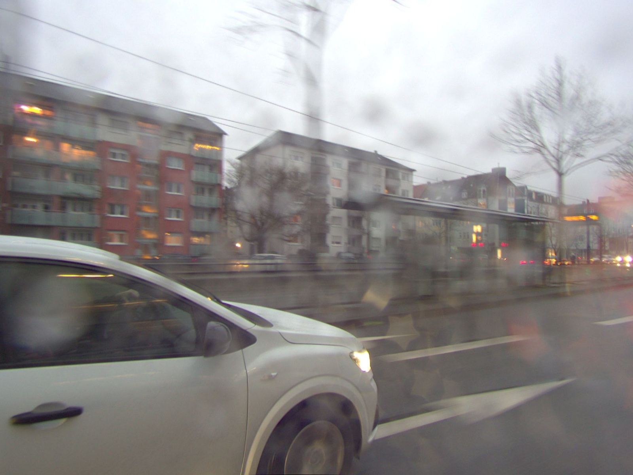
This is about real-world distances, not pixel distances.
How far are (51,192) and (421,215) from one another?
35.6 metres

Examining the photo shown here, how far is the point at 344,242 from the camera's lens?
5690cm

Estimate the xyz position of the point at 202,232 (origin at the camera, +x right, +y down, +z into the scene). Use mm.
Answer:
(-13121, -565, 44009)

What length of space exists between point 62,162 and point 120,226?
7.40 meters

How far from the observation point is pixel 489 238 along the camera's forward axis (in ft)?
40.2

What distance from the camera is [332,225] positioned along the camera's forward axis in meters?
55.6

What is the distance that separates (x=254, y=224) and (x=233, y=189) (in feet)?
15.5

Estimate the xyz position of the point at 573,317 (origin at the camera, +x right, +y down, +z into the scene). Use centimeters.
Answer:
(540, 161, 842)

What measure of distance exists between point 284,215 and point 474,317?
114 feet

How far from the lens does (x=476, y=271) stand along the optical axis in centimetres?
1189

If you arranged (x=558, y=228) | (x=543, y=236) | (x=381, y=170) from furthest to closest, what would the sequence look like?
(x=381, y=170)
(x=558, y=228)
(x=543, y=236)

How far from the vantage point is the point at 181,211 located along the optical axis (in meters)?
41.5

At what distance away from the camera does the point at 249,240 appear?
55.3m

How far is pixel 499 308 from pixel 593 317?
1799mm

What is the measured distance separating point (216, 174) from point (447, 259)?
122ft

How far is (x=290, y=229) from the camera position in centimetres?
4682

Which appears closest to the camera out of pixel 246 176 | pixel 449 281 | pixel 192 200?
pixel 449 281

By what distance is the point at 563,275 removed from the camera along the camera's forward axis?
51.9 feet

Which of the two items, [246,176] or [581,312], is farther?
[246,176]

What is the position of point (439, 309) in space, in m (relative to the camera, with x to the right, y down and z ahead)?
(2.77, 1.57, 8.92)

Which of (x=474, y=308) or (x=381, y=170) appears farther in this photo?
(x=381, y=170)

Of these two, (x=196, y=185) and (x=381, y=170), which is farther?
(x=381, y=170)

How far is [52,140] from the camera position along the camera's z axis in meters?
34.0
